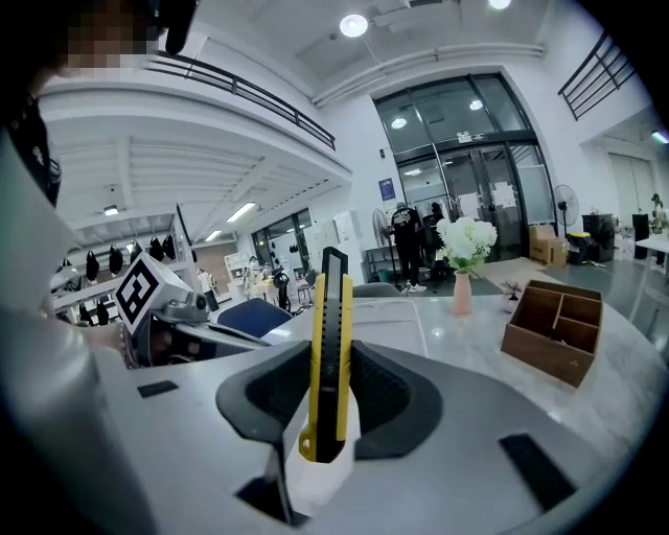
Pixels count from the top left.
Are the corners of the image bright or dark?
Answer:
The corners are dark.
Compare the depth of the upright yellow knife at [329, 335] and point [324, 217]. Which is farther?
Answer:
Point [324, 217].
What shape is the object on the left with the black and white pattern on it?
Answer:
It is shaped like a cube.
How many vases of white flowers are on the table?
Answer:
There is one vase of white flowers.
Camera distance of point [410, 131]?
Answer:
About 2.75 m.
